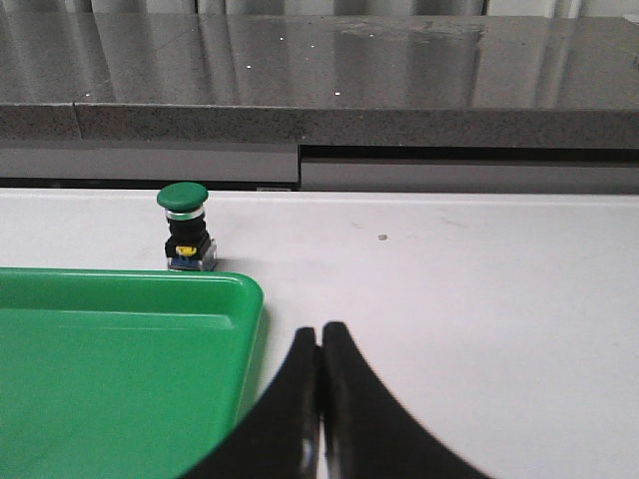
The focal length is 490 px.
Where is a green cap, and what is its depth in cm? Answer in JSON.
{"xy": [178, 197], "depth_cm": 37.1}
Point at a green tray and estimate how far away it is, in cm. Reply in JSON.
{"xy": [125, 363], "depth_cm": 32.9}
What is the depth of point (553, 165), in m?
0.535
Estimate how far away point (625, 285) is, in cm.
40.4
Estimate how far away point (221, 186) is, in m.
0.559
